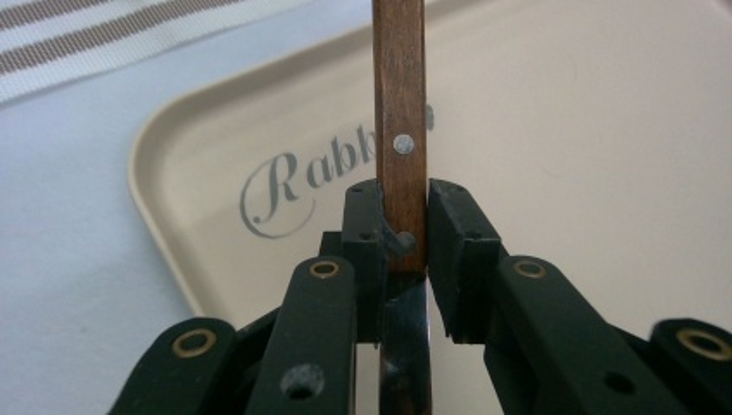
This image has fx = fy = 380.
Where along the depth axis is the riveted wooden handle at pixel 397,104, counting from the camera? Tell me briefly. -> Close to 0.096 meters.
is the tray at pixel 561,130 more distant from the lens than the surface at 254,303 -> yes
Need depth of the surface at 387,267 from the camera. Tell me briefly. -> The camera is 0.091 meters from the surface at 387,267.
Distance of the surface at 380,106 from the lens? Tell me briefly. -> Looks like 0.096 meters.
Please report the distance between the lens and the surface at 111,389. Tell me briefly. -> Estimated at 0.120 meters.
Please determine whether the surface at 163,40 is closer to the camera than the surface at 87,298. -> no
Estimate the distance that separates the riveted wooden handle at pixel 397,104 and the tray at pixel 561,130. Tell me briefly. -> Around 0.133 meters.
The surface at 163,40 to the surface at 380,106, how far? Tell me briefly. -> It comes to 0.132 meters.
